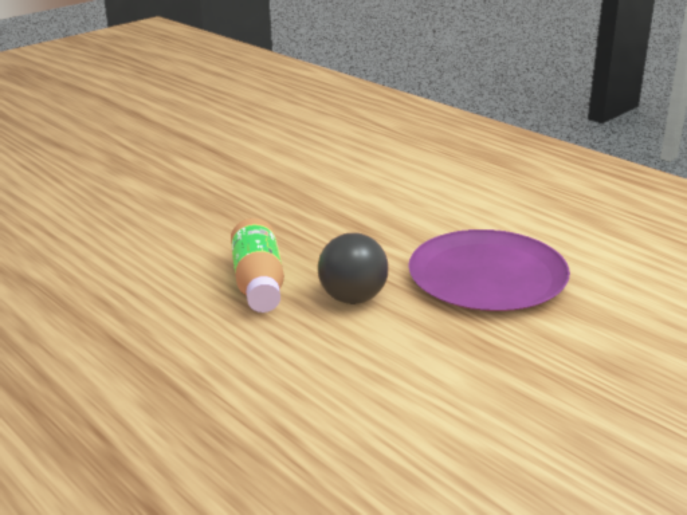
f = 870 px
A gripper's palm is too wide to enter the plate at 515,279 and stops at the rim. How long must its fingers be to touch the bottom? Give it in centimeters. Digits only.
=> 0.9
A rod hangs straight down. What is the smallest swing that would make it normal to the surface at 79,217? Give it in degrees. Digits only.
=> 0
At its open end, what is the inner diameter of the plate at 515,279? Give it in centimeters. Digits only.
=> 15.1
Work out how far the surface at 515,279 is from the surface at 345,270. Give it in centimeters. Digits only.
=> 17.9
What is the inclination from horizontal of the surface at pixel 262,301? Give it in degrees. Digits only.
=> 90
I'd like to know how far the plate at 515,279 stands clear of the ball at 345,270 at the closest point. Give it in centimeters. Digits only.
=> 2.9
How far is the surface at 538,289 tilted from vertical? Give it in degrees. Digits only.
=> 88
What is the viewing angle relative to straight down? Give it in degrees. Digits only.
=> 60
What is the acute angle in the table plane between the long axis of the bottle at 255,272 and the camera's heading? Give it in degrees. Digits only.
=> 10
